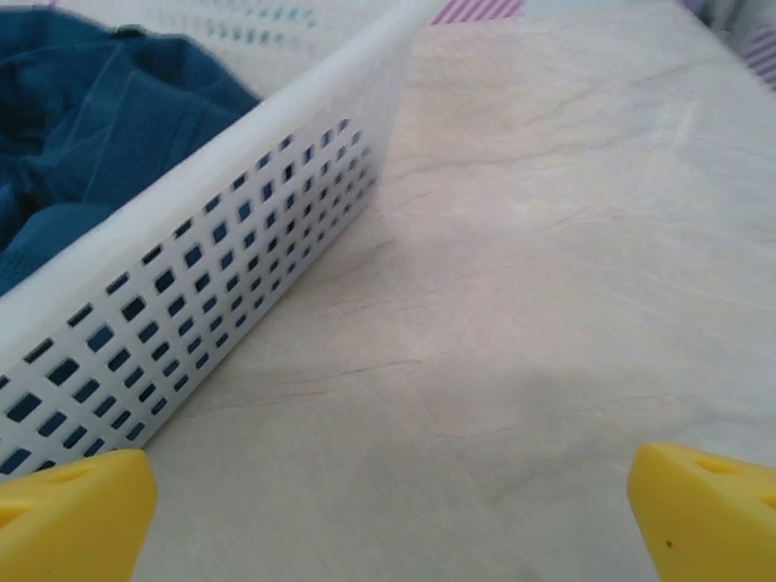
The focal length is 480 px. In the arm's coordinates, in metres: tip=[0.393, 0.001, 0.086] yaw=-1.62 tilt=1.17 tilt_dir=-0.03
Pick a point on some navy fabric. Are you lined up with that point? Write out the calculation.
Navy fabric: pixel (125, 132)
Going straight down, the gripper lands at: (405, 558)
Gap right in the image ≈ -0.087 m
Gap up in the image ≈ 0.111 m
Image right, in the arm's axes = (cos(yaw), sin(yaw)) = (cos(-1.62), sin(-1.62)) = (-0.049, -0.999)
Image up, in the arm's axes = (-sin(yaw), cos(yaw)) = (0.999, -0.049)
Move = gap right × image right + gap up × image up = -0.087 × (-0.049, -0.999) + 0.111 × (0.999, -0.049) = (0.115, 0.081) m
Target = tip + move = (0.393, 0.001) + (0.115, 0.081) = (0.508, 0.082) m
Distance to move = √(0.115² + 0.081²) = 0.141 m
Lined up (within 0.02 m)? 0.141 ≥ 0.02, so no
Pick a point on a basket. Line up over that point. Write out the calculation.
Basket: pixel (114, 332)
Going straight down, the gripper lands at: (405, 558)
Gap right in the image ≈ -0.071 m
Gap up in the image ≈ 0.039 m
Image right, in the arm's axes = (cos(yaw), sin(yaw)) = (cos(-1.62), sin(-1.62)) = (-0.049, -0.999)
Image up, in the arm's axes = (-sin(yaw), cos(yaw)) = (0.999, -0.049)
Move = gap right × image right + gap up × image up = -0.071 × (-0.049, -0.999) + 0.039 × (0.999, -0.049) = (0.042, 0.069) m
Target = tip + move = (0.393, 0.001) + (0.042, 0.069) = (0.435, 0.070) m
Distance to move = √(0.042² + 0.069²) = 0.081 m
Lined up before moving (within 0.02 m)? 0.081 ≥ 0.02, so no
